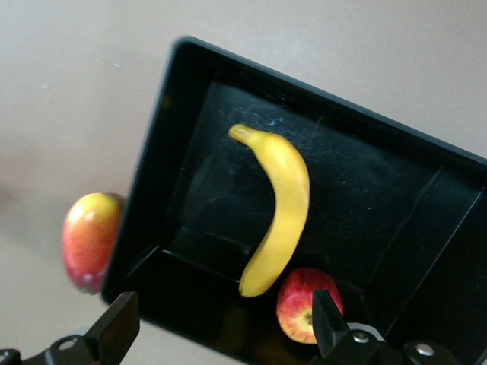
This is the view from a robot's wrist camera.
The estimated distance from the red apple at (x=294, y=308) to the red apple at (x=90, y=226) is 23 cm.
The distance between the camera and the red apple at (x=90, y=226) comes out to 31 cm.
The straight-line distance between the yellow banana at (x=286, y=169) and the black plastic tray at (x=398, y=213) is 14 cm.
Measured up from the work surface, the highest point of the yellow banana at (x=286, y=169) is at 4 cm.
